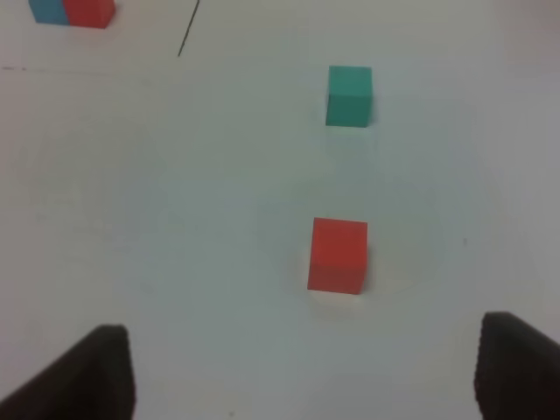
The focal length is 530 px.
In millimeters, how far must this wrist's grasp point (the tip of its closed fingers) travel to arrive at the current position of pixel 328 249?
261

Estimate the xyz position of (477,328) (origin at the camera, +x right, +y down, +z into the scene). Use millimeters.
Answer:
(142, 86, 391)

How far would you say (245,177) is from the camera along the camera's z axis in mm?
477

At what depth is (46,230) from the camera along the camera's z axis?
0.436 metres

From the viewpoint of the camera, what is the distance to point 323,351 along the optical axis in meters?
0.377

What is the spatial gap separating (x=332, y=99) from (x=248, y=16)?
209 millimetres

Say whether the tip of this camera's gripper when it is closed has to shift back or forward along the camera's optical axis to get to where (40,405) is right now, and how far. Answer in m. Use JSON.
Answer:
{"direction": "back", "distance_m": 0.035}

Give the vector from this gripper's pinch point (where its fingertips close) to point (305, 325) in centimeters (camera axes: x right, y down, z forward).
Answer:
(1.5, 5.4, 26.8)

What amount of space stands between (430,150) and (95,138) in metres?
0.316

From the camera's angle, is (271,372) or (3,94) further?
(3,94)

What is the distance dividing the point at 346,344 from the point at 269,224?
0.120 metres

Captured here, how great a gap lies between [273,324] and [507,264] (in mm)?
194

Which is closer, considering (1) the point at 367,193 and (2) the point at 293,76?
(1) the point at 367,193

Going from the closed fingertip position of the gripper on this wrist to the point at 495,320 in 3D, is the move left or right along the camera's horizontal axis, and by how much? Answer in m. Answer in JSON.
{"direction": "right", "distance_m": 0.041}

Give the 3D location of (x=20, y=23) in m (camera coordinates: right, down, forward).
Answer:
(-0.298, -0.214, 0.613)

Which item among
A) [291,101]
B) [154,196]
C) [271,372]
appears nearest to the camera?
[271,372]

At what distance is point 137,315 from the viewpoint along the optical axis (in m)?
0.390

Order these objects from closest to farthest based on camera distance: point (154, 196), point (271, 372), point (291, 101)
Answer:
point (271, 372)
point (154, 196)
point (291, 101)

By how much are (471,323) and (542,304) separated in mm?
60

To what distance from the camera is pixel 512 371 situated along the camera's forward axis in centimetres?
10.2

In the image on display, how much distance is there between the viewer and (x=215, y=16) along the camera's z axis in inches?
25.04

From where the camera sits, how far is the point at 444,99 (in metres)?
0.554

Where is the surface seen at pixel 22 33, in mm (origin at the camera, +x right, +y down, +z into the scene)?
(-290, -198, 601)

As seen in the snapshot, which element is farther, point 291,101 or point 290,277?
point 291,101

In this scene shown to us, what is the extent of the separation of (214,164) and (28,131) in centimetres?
18.0

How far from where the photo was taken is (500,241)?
44.1 cm

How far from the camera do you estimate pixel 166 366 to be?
1.203 feet
